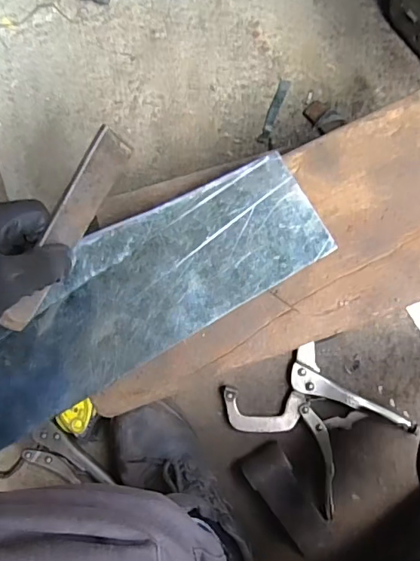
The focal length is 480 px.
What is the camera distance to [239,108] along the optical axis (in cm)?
73.5

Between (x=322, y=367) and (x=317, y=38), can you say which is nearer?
(x=322, y=367)

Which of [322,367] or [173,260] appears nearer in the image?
[173,260]

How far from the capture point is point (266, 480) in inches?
23.85

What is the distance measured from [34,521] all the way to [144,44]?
71.4cm

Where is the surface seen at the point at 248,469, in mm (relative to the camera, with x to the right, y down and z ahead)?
(51, 253, 618)

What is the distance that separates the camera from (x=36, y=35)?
0.801m

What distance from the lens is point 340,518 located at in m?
0.613

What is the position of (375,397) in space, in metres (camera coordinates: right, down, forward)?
(0.226, 0.162, 0.642)

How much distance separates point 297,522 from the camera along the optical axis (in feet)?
1.970

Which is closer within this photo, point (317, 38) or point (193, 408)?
point (193, 408)

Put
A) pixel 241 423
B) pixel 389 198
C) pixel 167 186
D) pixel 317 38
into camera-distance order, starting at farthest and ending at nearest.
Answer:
pixel 317 38
pixel 241 423
pixel 167 186
pixel 389 198

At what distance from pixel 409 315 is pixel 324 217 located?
332 millimetres

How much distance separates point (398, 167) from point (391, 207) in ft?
0.105

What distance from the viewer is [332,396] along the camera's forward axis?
0.624 m

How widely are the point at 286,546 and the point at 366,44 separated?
0.711 metres

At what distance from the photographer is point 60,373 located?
400 millimetres

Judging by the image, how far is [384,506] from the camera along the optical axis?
616mm

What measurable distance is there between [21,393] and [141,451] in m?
0.235

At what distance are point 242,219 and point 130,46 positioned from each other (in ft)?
1.644

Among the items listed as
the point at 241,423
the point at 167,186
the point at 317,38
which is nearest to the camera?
the point at 167,186

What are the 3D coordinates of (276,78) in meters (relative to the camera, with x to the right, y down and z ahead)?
(0.096, -0.284, 0.736)

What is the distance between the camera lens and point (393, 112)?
40.1cm
